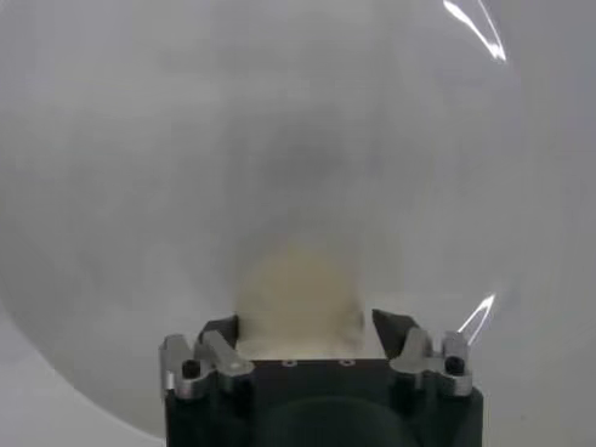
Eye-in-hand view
Input: Is the point at (68, 236) nearer than 10 inches to the camera or not?
Output: Yes.
Input: Depth of the point at (339, 102) from the viewer, in inches?
Output: 9.6 inches.
Input: Quick one: depth of the point at (89, 279), in inches?
Output: 8.3 inches.
Input: Tell me the distance between the camera and the point at (111, 209). (in inches)
Output: 8.4 inches.
Input: which is deeper the point at (1, 231) or the point at (423, 88)
Output: The point at (423, 88).
Input: How far does the point at (219, 271) lie from the point of view of this shot, in inches?
Output: 9.0 inches.
